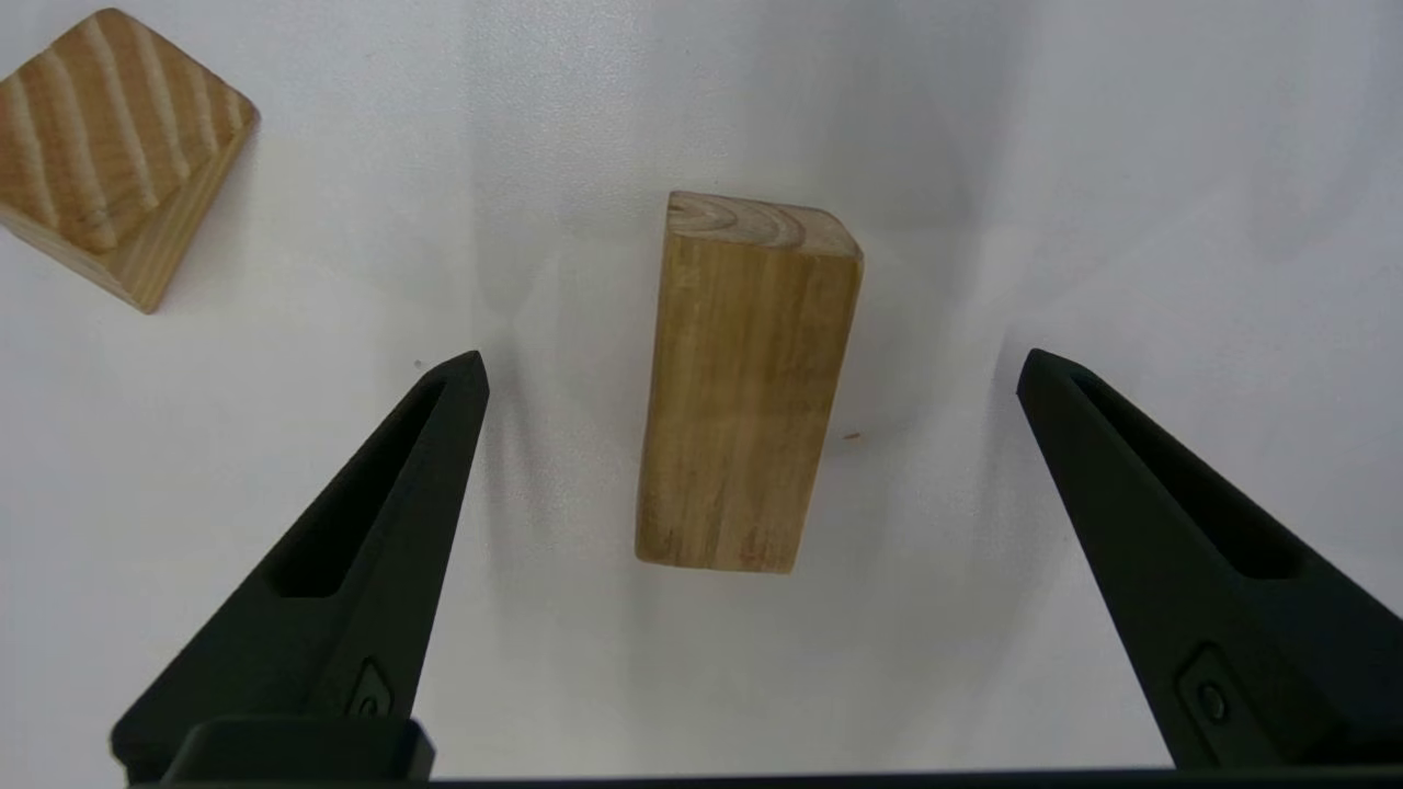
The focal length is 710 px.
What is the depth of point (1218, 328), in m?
0.139
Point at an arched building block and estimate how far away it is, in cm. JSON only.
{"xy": [746, 385], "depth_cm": 11.0}
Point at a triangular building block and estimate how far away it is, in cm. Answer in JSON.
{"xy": [111, 153], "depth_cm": 10.9}
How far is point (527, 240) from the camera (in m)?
0.130
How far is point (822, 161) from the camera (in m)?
0.123
